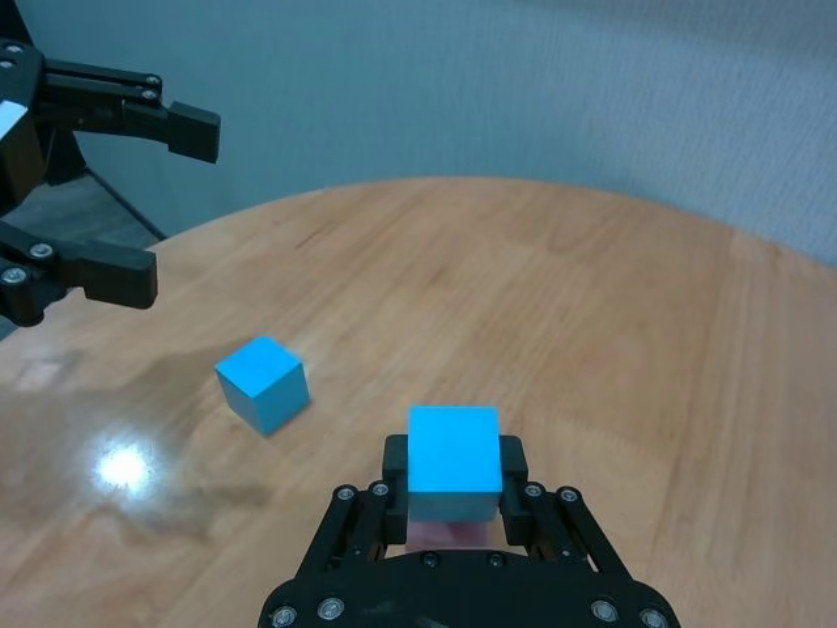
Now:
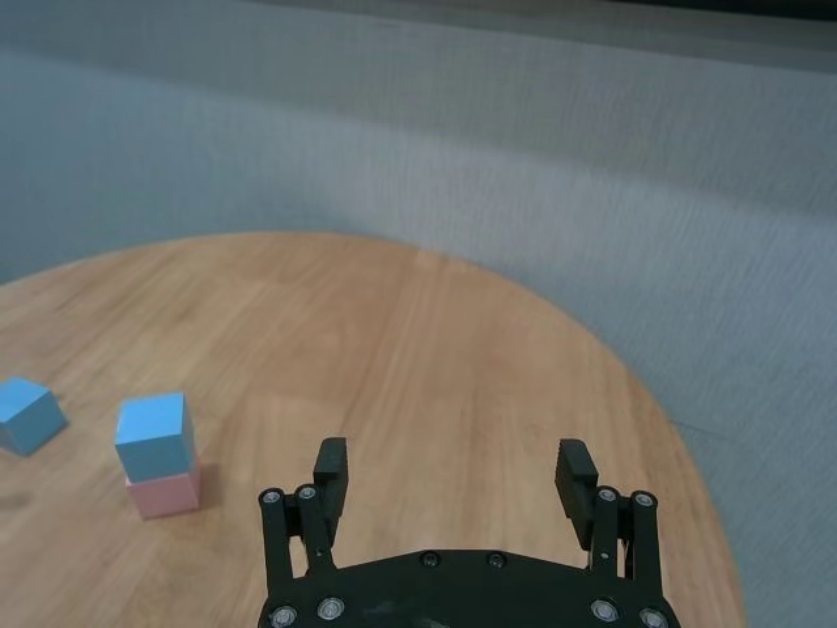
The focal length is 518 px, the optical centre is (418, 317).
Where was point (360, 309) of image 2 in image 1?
[664, 307]
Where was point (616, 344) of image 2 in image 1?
out of view
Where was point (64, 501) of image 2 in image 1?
[309, 515]
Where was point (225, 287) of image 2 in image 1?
[484, 247]
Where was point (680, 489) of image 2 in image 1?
out of view
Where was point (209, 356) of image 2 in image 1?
[473, 341]
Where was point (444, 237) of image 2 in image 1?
[780, 220]
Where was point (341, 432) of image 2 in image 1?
[669, 502]
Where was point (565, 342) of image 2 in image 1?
out of view
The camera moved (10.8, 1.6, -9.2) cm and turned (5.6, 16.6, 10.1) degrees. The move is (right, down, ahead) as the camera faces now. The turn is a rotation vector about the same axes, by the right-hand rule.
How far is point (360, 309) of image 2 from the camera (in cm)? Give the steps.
In image 1: (664, 307)
Lens distortion: small
Corrected for the turn = (664, 307) rotated by (-5.6, -16.6, -10.1) degrees = (498, 330)
Disparity in x = 498 - 360 = 138 px
Pixels from centre = 498 - 418 = 80 px
Depth = (focal length * move right - pixels from centre * move ahead) / disparity = (518 * 10.8 - 80 * (-9.2)) / 138 = (5594.4 - (-736)) / 138 = 6330.4 / 138 = 45.9 cm
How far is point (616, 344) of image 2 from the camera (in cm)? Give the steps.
In image 1: out of view, so can't triangulate
Depth by eye: about 50.3 cm
